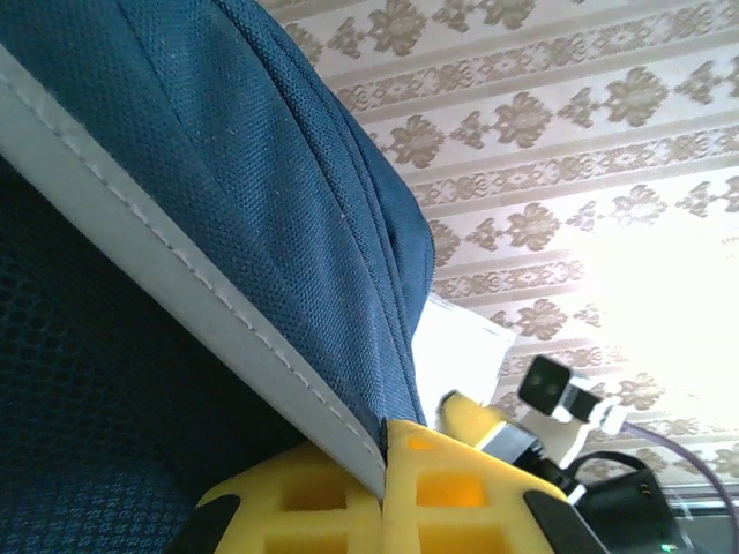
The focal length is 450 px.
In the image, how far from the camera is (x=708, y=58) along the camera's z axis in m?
0.520

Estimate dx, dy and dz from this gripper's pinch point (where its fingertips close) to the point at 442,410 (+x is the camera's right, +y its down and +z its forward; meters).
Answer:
(0.044, 0.053, 0.203)

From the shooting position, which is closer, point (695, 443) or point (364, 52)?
point (364, 52)

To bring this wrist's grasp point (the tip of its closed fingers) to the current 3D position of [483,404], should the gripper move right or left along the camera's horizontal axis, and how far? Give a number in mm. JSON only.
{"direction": "right", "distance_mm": 75}

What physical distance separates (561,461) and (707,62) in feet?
1.644

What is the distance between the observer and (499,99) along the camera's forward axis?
56.5cm

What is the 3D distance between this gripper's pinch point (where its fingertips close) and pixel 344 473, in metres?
0.025

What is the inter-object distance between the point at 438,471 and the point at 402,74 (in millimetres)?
578

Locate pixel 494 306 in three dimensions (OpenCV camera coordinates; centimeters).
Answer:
(17.8, 4.2, 66.0)

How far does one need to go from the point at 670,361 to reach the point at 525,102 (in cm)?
43.3

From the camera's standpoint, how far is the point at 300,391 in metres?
0.061

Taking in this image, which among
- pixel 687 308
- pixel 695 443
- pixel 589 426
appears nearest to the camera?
pixel 589 426

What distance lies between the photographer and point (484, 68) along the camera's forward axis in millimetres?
555

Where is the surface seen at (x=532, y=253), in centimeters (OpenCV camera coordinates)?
(22.2, -3.4, 62.6)

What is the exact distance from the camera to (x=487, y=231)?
62.4cm

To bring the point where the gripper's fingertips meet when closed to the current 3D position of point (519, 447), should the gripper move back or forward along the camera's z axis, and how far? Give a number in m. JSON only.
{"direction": "forward", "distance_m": 0.207}

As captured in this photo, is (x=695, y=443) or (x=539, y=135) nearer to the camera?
(x=539, y=135)

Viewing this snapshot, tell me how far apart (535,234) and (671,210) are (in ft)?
0.569

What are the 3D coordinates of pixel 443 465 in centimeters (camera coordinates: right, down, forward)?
(1.1, 3.0, 7.1)

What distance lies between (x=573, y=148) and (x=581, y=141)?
1.2 cm

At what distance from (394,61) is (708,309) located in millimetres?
547

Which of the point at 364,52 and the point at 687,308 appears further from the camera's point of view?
the point at 687,308

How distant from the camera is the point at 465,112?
57.5 centimetres

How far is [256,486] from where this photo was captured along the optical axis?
0.065m

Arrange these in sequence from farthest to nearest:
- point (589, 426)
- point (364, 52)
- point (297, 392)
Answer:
point (364, 52)
point (589, 426)
point (297, 392)

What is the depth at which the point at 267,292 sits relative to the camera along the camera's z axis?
0.234 feet

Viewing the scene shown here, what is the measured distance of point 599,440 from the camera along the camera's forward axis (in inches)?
28.16
